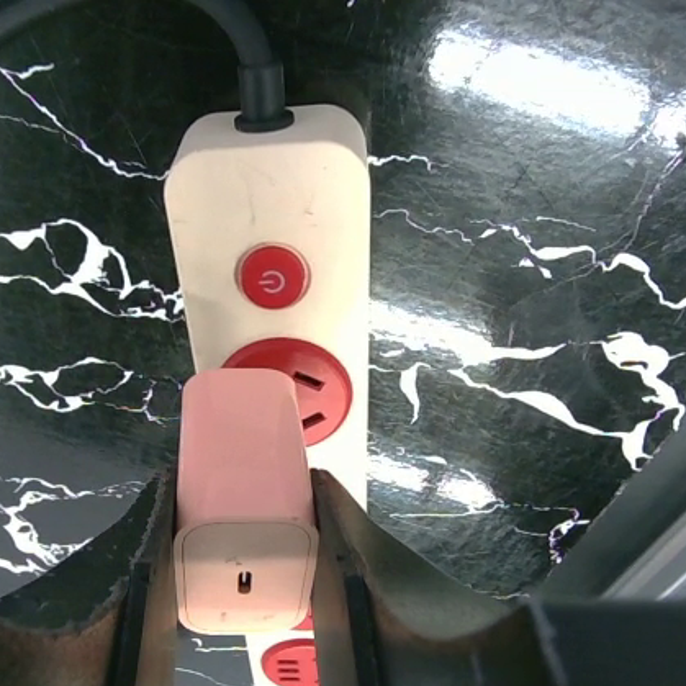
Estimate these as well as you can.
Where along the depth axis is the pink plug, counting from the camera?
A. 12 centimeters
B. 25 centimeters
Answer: A
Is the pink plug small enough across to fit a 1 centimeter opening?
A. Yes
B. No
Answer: B
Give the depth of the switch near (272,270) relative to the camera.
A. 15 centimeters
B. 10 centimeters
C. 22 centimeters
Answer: A
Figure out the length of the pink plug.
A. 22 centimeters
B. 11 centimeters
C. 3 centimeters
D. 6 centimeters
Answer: D
